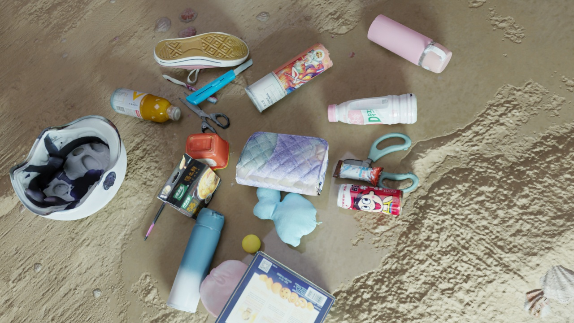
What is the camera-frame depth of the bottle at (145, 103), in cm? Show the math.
Edge pixels: (110, 99), (181, 114)
Physical span across the view ≈ 18.7 cm
Span in pixels = √((181 − 110)² + (114 − 99)²) = 73 px
Focal length ≈ 410 px
Distance from the camera = focal length × physical span ÷ span in pixels = 410 × 18.7 ÷ 73 = 105.0 cm
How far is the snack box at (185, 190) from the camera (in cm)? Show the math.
Edge pixels: (205, 163), (176, 209)
Physical span across the view ≈ 12.1 cm
Span in pixels = √((205 − 176)² + (209 − 163)²) = 54 px
Distance from the camera = focal length × physical span ÷ span in pixels = 410 × 12.1 ÷ 54 = 91.9 cm
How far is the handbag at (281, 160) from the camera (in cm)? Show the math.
Edge pixels: (240, 154), (326, 168)
Physical span across the view ≈ 19.6 cm
Span in pixels = √((326 − 240)² + (168 − 154)²) = 87 px
Distance from the camera = focal length × physical span ÷ span in pixels = 410 × 19.6 ÷ 87 = 92.4 cm
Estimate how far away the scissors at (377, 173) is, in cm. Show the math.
Edge pixels: (334, 175), (416, 175)
Physical span across the view ≈ 18.1 cm
Span in pixels = 416 − 334 = 82 px
Distance from the camera = focal length × physical span ÷ span in pixels = 410 × 18.1 ÷ 82 = 90.5 cm
